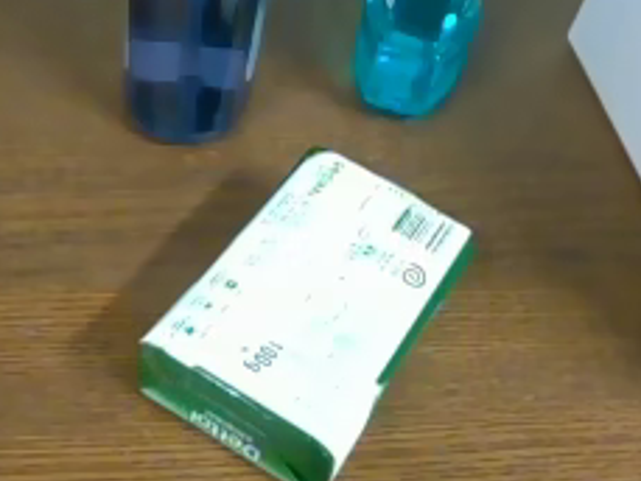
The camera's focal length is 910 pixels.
Query: Tell me the width of the green-white box at pixel (275, 350) in the real world.
Result: 0.054 m
